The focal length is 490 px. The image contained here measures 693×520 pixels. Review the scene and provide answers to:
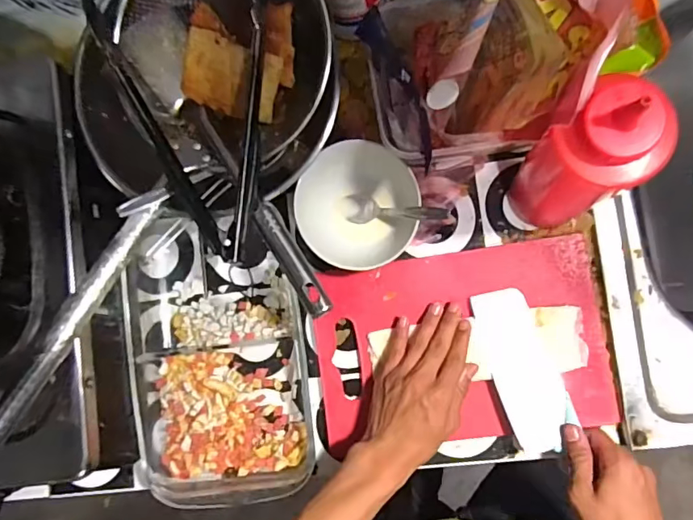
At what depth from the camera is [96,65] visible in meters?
0.477

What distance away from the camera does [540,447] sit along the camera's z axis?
442 mm

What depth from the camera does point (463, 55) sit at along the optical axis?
350 mm

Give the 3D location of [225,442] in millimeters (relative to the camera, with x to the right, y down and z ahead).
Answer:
(-122, 184, 500)

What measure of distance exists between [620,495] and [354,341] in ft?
0.879

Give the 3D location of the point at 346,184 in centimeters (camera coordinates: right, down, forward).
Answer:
(0.1, -7.6, 49.1)

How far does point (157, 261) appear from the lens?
536 mm

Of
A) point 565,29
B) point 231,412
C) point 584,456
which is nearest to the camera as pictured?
point 565,29

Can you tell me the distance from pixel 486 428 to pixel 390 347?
0.123 meters

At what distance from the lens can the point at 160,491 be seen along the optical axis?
1.593ft

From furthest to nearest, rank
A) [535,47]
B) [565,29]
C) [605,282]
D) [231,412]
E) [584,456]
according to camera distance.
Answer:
[231,412], [605,282], [584,456], [535,47], [565,29]

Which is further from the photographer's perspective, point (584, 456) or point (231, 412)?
point (231, 412)

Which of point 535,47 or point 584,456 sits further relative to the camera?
point 584,456

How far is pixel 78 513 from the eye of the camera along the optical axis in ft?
4.623

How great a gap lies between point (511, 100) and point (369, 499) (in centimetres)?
34.0

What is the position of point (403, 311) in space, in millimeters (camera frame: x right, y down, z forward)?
(59, 53, 497)

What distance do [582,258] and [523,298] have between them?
68mm

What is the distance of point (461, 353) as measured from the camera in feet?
1.508

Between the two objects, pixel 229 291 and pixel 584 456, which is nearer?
pixel 584 456

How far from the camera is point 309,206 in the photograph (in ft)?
1.571

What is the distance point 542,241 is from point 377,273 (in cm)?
16.8

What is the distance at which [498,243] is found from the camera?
48.7 centimetres

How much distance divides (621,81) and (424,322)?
0.925 feet
